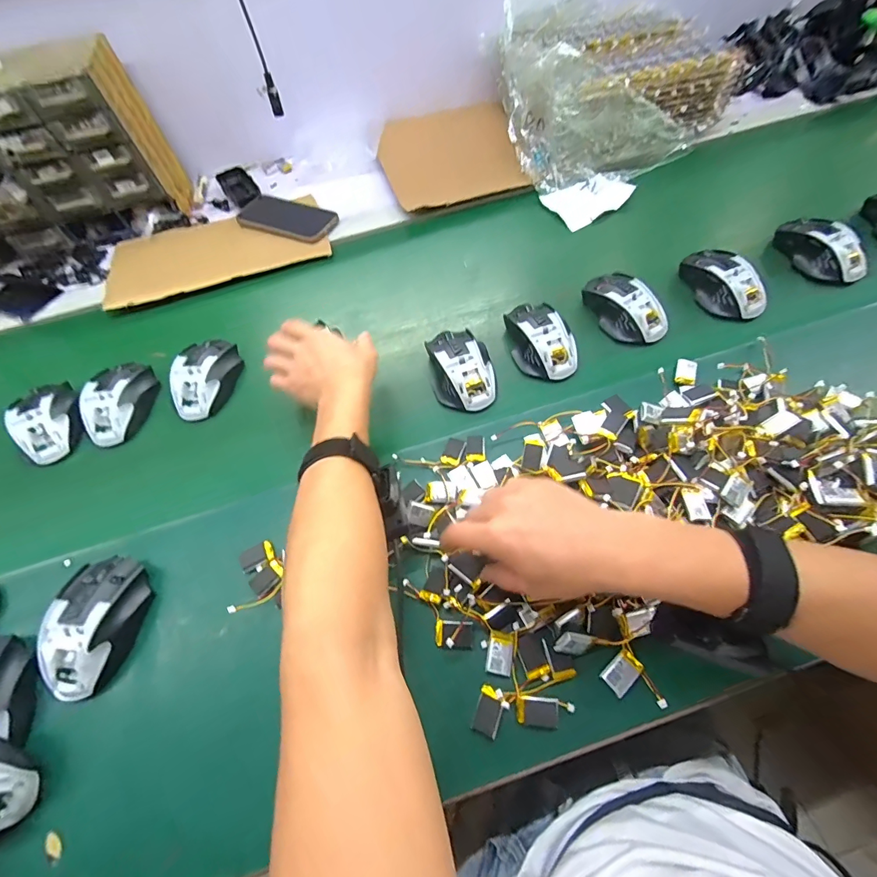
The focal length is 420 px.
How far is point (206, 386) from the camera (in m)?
0.51
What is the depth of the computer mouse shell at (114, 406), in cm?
52.1
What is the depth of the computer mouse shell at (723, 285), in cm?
53.3
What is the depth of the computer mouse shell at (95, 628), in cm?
38.2
